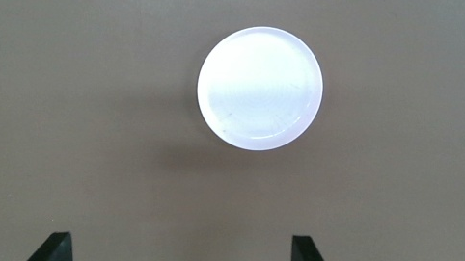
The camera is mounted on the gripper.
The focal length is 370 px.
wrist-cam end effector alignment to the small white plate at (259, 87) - Right 3.6 inches, up 1.8 inches
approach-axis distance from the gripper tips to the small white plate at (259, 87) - 16.2 inches
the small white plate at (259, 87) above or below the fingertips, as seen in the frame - Above
